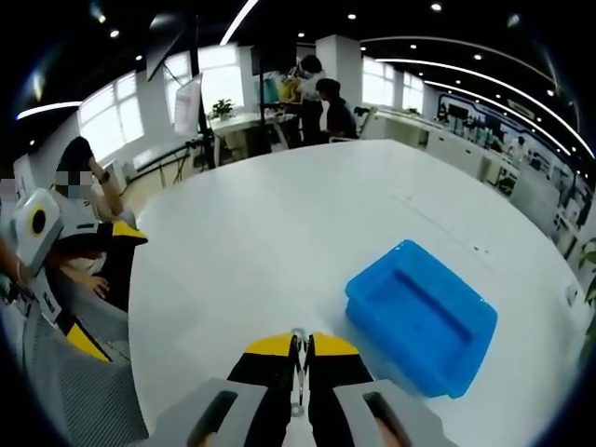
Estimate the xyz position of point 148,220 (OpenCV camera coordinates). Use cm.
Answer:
(-37.6, -4.3, 38.0)

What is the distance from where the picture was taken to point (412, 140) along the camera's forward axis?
9.401ft

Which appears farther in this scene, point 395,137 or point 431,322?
point 395,137

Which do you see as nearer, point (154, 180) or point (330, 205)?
point (330, 205)

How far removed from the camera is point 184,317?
0.206 m

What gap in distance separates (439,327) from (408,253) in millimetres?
106

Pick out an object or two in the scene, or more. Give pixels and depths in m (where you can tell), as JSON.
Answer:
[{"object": "tweezers", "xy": [298, 368]}, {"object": "container", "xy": [423, 316], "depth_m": 0.195}]

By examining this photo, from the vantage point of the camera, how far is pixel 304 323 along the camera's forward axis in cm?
20.6

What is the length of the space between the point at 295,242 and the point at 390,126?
10.258 ft

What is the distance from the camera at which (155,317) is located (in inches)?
7.86

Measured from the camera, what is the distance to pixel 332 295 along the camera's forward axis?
0.766 ft

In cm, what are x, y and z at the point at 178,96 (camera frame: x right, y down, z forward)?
(-54.7, -63.3, 58.1)

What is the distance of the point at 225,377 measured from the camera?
155mm

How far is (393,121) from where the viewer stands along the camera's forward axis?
244.8cm

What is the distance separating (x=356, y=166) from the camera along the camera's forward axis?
0.555 metres

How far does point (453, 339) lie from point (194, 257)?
0.392 m

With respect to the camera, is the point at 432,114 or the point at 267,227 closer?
the point at 267,227

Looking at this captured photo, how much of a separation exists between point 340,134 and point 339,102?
0.314 m
